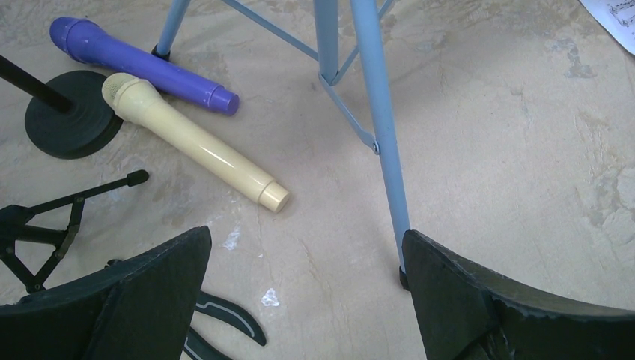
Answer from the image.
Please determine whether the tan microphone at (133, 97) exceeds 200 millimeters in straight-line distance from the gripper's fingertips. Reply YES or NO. YES
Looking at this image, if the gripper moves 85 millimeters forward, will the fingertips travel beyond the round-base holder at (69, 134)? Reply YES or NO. NO
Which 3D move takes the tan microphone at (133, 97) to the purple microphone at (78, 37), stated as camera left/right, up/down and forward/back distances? left by 78 millimeters, up by 75 millimeters, forward by 25 millimeters
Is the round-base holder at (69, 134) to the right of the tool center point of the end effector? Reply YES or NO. NO
